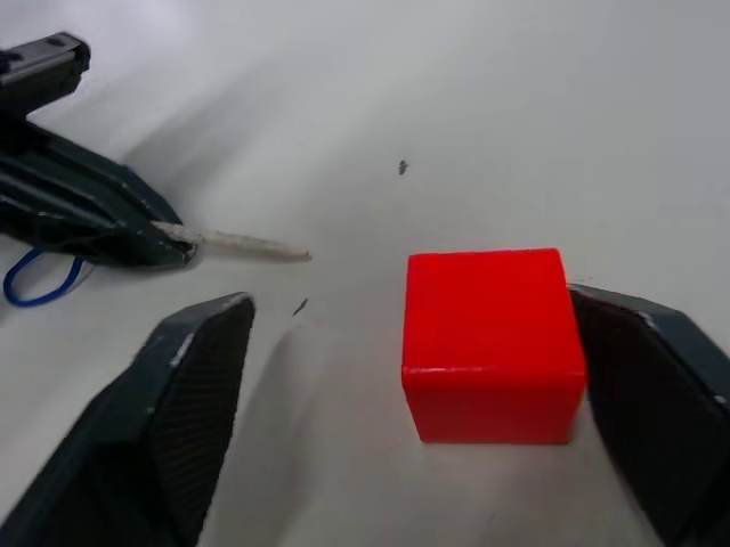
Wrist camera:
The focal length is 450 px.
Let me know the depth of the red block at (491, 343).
Somewhere near 77 mm.

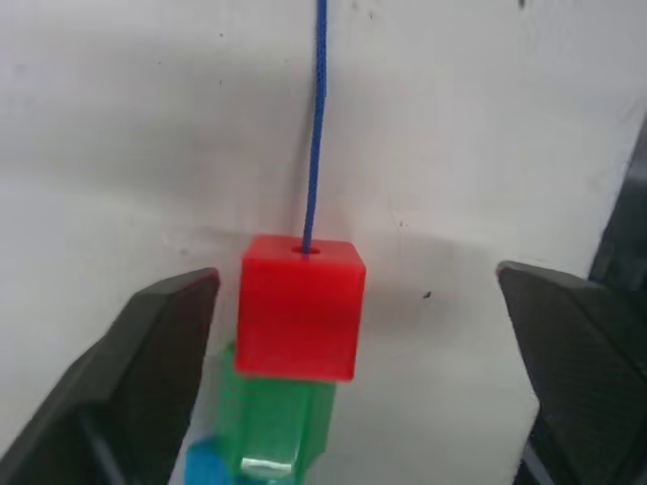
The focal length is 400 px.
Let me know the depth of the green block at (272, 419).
Somewhere near 100 mm.

